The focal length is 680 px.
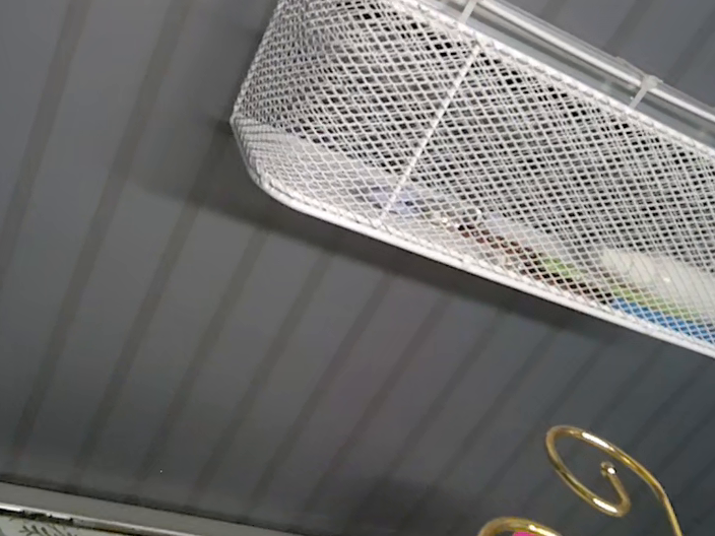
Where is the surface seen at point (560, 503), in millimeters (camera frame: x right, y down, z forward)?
(198, 226, 789)

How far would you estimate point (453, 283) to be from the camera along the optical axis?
22.84 inches

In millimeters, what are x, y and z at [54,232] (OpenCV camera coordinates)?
(-213, -23, 445)

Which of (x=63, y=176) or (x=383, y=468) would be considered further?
(x=383, y=468)

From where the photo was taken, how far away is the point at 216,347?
1.785 feet

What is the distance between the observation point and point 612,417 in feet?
2.402

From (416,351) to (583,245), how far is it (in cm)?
18.3

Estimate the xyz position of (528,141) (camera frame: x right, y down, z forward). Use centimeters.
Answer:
(8.4, -6.2, 37.8)

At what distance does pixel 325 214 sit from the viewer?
34.8cm

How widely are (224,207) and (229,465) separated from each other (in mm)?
254

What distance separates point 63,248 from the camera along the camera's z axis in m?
0.453

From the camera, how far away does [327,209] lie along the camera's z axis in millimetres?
347

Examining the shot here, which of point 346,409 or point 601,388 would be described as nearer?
point 346,409

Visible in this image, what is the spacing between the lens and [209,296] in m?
0.514

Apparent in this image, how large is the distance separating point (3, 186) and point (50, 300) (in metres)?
0.094

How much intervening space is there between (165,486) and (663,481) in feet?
1.724

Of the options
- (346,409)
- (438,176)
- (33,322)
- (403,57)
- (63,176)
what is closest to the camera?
(403,57)

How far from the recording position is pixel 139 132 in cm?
42.7

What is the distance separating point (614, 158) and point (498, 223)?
0.225 feet

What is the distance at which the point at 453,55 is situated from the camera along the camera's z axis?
12.83 inches

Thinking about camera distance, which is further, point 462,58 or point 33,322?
point 33,322

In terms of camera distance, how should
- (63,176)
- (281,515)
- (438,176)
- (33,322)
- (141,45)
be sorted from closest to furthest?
(438,176), (141,45), (63,176), (33,322), (281,515)

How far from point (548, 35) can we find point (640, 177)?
0.318ft
